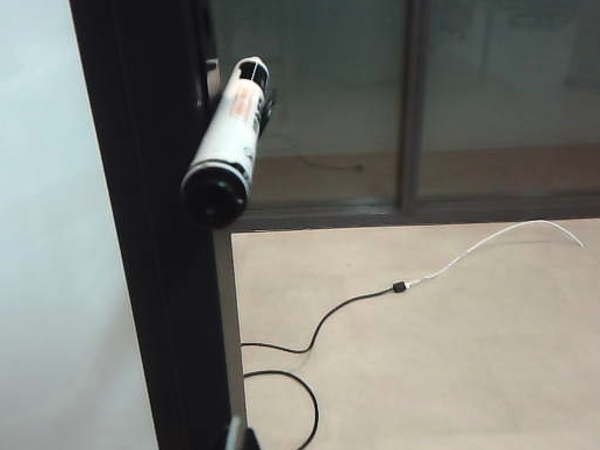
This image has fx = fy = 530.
The depth of the black end cap at column 216, row 195 is 12 cm.
The depth of pixel column 156, row 305 is 19 cm.
The depth of pixel column 544, row 137 is 184 cm.
The depth of pixel column 516, row 38 is 168 cm.
The depth of pixel column 476, row 12 is 164 cm.
The depth of pixel column 215, row 181 is 12 cm.
The image puts pixel column 566, row 79 at a depth of 174 cm.
